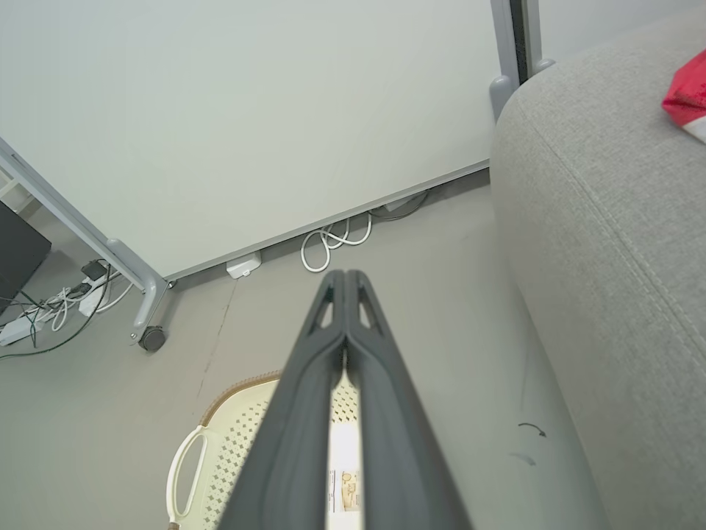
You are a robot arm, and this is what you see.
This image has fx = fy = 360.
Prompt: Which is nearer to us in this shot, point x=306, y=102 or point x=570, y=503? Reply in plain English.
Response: Between point x=306, y=102 and point x=570, y=503, the one closer to the camera is point x=570, y=503.

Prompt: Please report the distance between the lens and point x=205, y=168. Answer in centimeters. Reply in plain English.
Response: The distance between the lens and point x=205, y=168 is 75.8 cm.

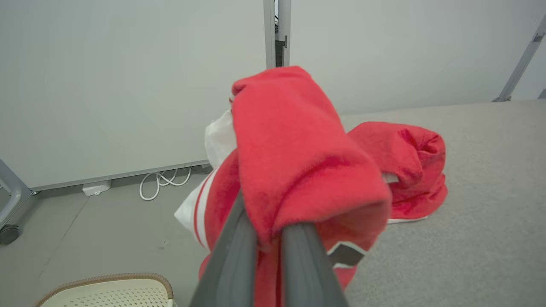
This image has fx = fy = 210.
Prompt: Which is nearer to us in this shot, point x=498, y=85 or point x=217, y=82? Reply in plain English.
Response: Between point x=498, y=85 and point x=217, y=82, the one closer to the camera is point x=217, y=82.

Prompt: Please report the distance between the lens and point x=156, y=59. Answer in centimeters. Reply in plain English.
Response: The distance between the lens and point x=156, y=59 is 58.7 cm.

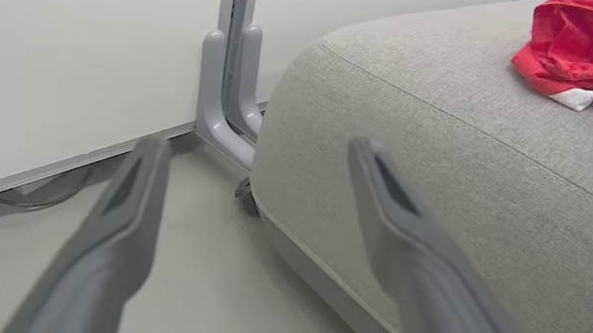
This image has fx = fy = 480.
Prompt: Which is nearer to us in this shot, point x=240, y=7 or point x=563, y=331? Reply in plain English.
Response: Between point x=240, y=7 and point x=563, y=331, the one closer to the camera is point x=563, y=331.

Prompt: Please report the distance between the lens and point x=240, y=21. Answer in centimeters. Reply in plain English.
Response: The distance between the lens and point x=240, y=21 is 75.2 cm.

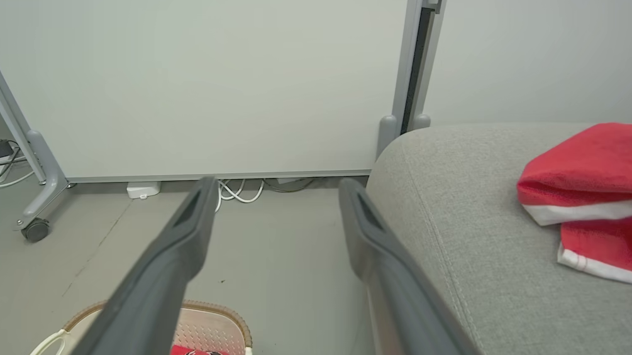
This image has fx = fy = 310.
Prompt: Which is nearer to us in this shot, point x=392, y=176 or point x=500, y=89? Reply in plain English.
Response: Between point x=392, y=176 and point x=500, y=89, the one closer to the camera is point x=392, y=176.

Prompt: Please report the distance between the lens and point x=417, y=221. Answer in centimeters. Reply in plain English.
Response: The distance between the lens and point x=417, y=221 is 36.0 cm.

